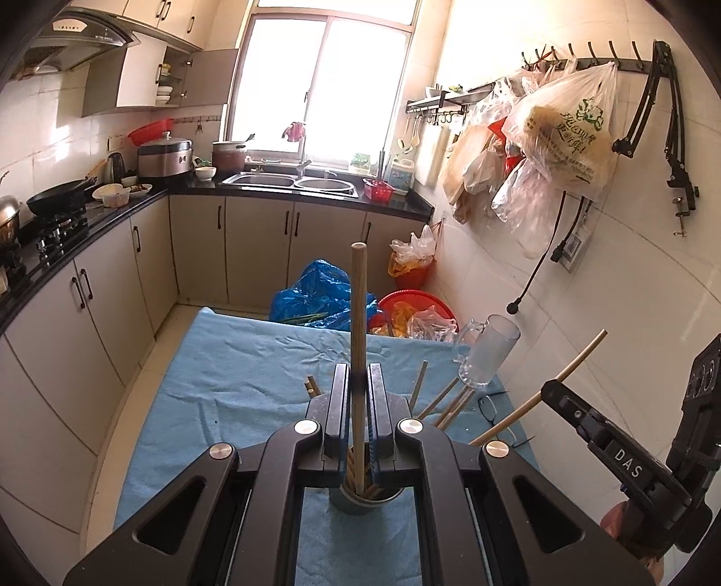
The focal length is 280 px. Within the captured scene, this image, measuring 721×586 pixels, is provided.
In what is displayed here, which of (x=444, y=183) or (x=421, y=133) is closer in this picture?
(x=444, y=183)

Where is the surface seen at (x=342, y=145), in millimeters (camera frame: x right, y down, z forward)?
(-112, -1062, 1687)

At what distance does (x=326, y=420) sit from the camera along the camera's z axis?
3.29 inches

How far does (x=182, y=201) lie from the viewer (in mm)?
1190

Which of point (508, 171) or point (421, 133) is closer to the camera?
point (508, 171)

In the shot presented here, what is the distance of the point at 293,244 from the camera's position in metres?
1.415

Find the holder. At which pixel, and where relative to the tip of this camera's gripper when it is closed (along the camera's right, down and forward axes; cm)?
[364, 498], offset (0.6, 18.1, 11.5)

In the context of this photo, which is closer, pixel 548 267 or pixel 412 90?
pixel 548 267

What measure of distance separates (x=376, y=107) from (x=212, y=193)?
1.209 m

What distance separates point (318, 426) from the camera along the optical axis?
78 mm

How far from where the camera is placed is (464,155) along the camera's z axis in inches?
36.42

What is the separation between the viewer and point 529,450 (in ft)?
1.370

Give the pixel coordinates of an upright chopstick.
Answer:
(358,325)

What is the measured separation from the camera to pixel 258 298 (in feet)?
5.183

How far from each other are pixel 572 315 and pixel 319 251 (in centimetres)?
121.7

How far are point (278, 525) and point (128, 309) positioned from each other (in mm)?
1389

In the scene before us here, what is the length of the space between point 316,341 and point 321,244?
0.945 m

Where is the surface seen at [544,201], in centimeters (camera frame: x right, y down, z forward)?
(47.4, -25.2, 56.0)

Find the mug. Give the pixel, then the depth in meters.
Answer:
[487,356], 0.515 meters

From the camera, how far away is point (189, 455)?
0.302 meters
